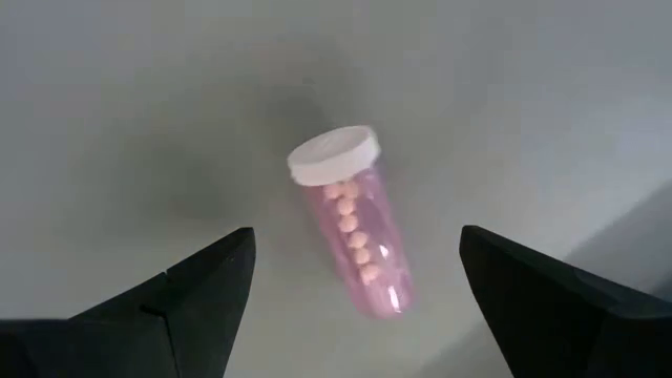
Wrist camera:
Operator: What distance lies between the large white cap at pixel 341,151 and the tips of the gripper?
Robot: 3.6 cm.
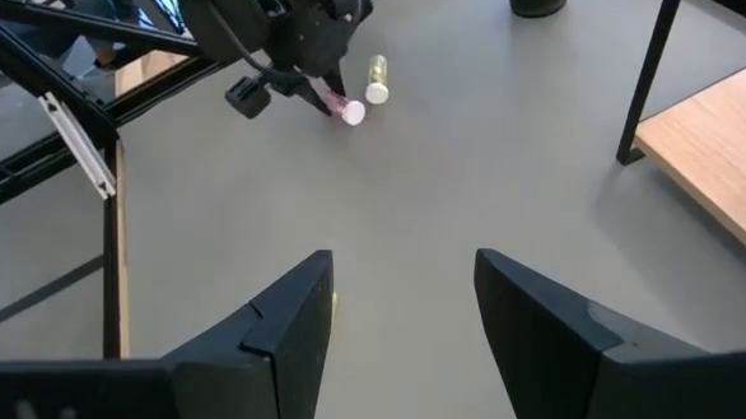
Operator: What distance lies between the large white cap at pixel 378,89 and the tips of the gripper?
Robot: 41.3 cm.
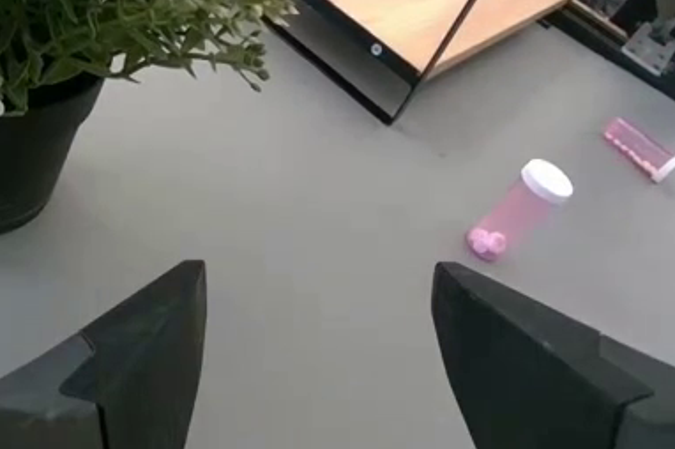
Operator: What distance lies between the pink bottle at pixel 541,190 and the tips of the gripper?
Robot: 22.6 cm.
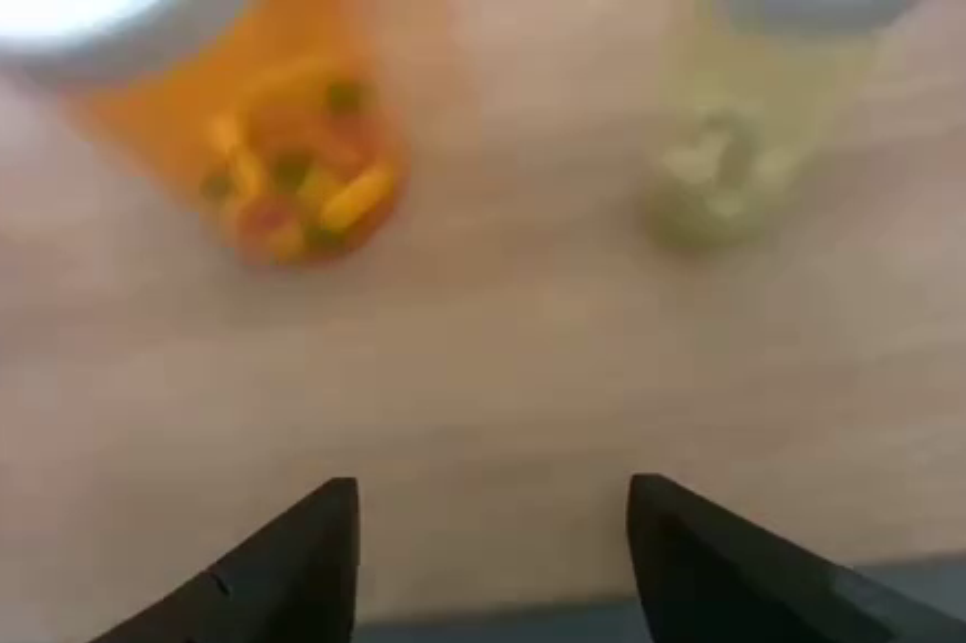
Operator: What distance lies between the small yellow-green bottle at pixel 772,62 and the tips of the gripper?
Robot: 8.7 cm.
